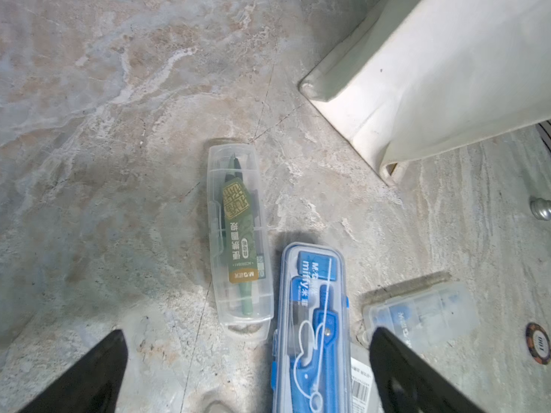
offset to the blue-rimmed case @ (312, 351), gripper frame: right by 4 centimeters, down by 8 centimeters, forward by 5 centimeters
